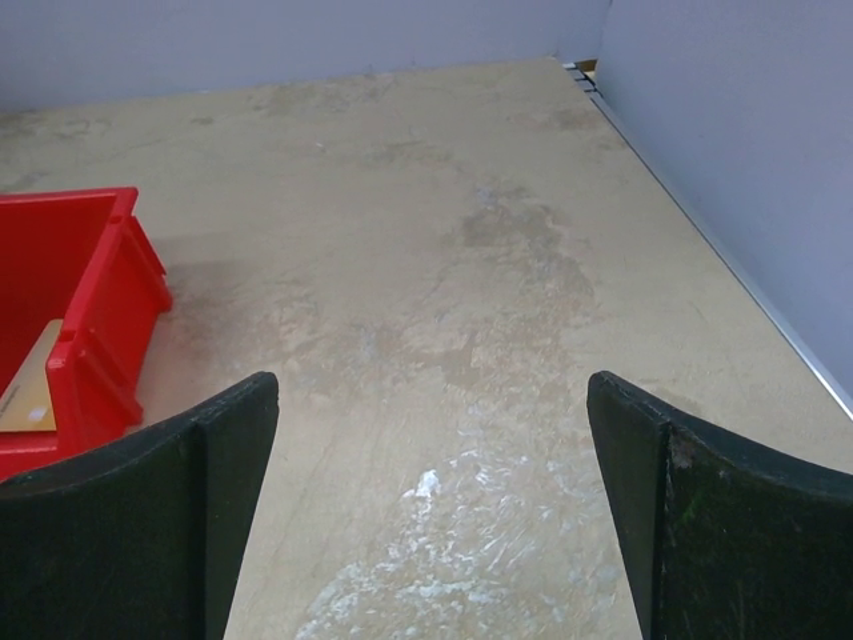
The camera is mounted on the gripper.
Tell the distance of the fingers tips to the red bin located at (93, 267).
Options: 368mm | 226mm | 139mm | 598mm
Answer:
226mm
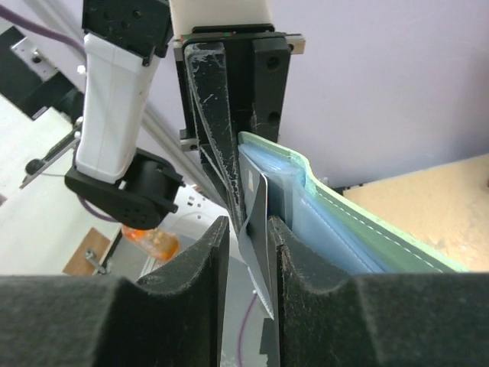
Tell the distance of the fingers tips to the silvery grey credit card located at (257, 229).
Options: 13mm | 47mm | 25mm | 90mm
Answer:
25mm
